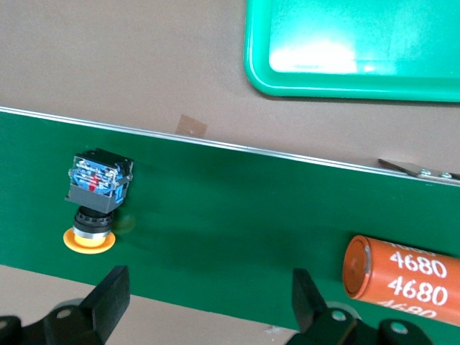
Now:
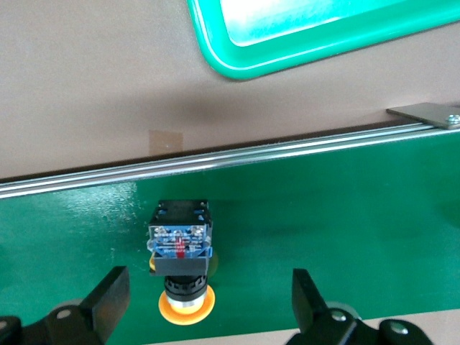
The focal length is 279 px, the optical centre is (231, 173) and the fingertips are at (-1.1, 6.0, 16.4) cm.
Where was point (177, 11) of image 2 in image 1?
[236, 32]
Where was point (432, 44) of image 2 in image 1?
[427, 117]
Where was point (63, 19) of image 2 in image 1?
[151, 11]
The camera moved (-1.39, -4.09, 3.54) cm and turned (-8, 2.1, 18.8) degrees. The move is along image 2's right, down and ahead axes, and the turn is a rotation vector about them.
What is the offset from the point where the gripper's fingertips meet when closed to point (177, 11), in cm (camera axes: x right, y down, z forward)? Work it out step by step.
Same point in image 1: (236, 32)
Lens distortion: small
Corrected for the turn = (236, 32) rotated by (8, -2.1, -18.8) degrees = (169, -12)
Disparity in y = -12 - 11 = -23 px
Pixels from centre = -12 - 173 = -185 px
Depth = (focal length * move down - pixels from centre * move ahead) / disparity = (279 * (-4.09) - (-185) * 3.54) / (-23) = (-1141.11 - (-654.9)) / (-23) = -486.21 / (-23) = 21.1 cm
Right of the camera = (x - centre x) * depth / focal length = (177 - 231) * 21.1 / 279 = -4.1 cm
Down from the camera = (y - centre y) * depth / focal length = (11 - 173) * 21.1 / 279 = -12.3 cm
From the fingertips = (right, down, depth) - fingertips = (-4.1, -12.3, 21.1) - (-1.1, 6.0, 16.4) = (-3.0, -18.3, 4.7) cm
Between the fingers? no
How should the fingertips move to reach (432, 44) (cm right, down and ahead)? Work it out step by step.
Same point in image 1: (427, 117)
Lens distortion: small
Corrected for the turn = (427, 117) rotated by (8, -2.1, -18.8) degrees = (387, 16)
Disparity in x = 387 - 432 = -45 px
Pixels from centre = 387 - 231 = 156 px
Depth = (focal length * move right - pixels from centre * move ahead) / disparity = (279 * (-1.39) - 156 * 3.54) / (-45) = (-387.81 - 552.24) / (-45) = -940.05 / (-45) = 20.9 cm
Right of the camera: about 15.2 cm
Down from the camera: about -9.8 cm
From the fingertips = (right, down, depth) - fingertips = (15.2, -9.8, 20.9) - (-1.1, 6.0, 16.4) = (16.3, -15.8, 4.5) cm
Between the fingers? no
